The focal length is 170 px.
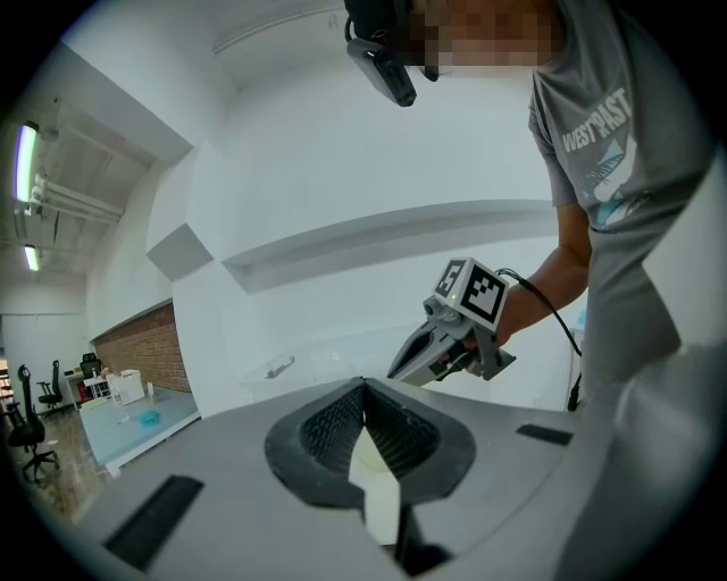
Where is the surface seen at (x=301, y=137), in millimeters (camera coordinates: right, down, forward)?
(-294, -736, 635)

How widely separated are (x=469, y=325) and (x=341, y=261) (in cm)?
63.8

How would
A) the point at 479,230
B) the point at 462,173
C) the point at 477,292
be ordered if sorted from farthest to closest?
the point at 479,230 > the point at 462,173 > the point at 477,292

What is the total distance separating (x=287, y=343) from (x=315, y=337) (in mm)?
145

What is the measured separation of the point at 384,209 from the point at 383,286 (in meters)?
0.32

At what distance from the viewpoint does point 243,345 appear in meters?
0.68

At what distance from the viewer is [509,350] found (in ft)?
2.19

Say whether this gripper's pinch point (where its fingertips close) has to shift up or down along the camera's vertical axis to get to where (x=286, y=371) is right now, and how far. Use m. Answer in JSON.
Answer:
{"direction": "down", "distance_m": 0.237}

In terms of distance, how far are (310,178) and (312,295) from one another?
1.665 ft

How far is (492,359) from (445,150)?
0.82m

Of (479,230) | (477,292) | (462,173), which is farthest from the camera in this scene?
(479,230)

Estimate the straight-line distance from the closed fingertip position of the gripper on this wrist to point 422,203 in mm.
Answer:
642

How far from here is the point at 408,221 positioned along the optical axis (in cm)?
71.3

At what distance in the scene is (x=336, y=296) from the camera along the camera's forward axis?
0.76m

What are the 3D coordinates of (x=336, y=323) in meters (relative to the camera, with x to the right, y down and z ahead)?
(-0.117, 0.151, 0.756)

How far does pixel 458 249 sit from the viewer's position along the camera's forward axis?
726 mm

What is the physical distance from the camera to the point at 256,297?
2.557ft

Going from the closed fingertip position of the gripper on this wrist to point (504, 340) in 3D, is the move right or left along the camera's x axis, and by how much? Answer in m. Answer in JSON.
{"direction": "right", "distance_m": 0.198}

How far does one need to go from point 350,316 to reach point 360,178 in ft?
1.89

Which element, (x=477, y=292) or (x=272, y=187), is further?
(x=272, y=187)

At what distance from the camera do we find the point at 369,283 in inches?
29.54

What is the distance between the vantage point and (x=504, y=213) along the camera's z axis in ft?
2.31

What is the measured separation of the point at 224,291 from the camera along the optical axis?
0.64 m

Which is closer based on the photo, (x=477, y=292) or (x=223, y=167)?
(x=477, y=292)

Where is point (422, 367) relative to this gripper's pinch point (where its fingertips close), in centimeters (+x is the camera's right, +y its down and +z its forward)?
(7.0, 4.8, 9.9)

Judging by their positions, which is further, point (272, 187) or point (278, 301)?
point (278, 301)

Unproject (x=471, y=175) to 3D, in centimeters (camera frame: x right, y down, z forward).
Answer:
(45.5, -48.3, 56.4)
